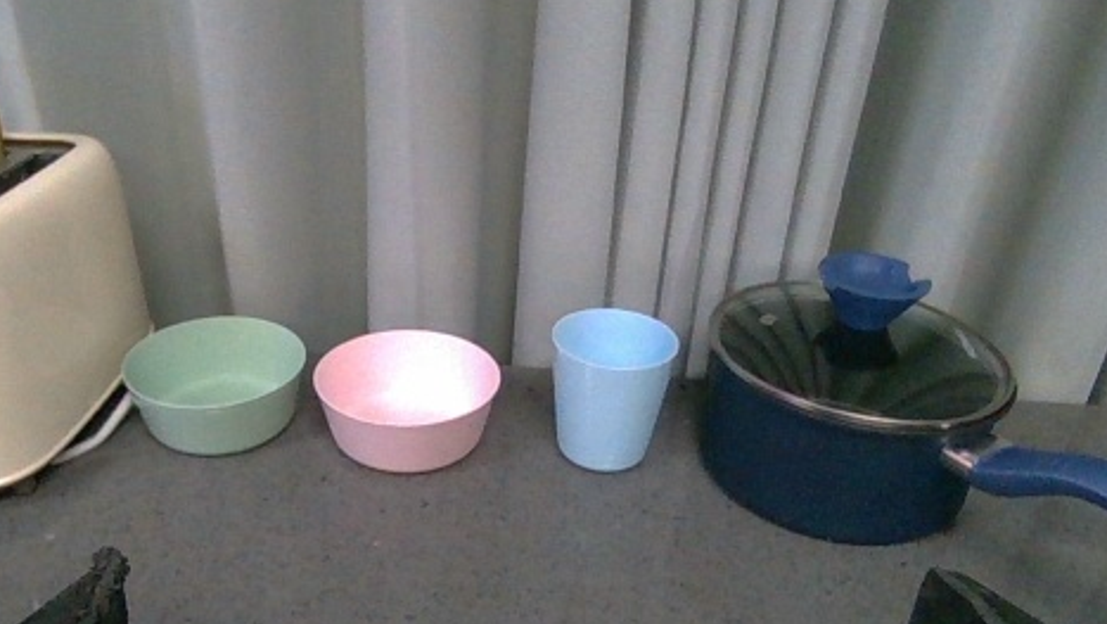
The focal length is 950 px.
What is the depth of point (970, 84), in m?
0.555
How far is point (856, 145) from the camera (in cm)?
59.7
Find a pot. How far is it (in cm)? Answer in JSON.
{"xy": [856, 402], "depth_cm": 49.1}
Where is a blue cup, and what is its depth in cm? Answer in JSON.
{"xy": [593, 433], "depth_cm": 56.1}
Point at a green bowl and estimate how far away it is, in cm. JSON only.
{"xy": [209, 383], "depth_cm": 64.9}
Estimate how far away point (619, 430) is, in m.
0.556
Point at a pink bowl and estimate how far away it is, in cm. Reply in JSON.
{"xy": [404, 395], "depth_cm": 63.3}
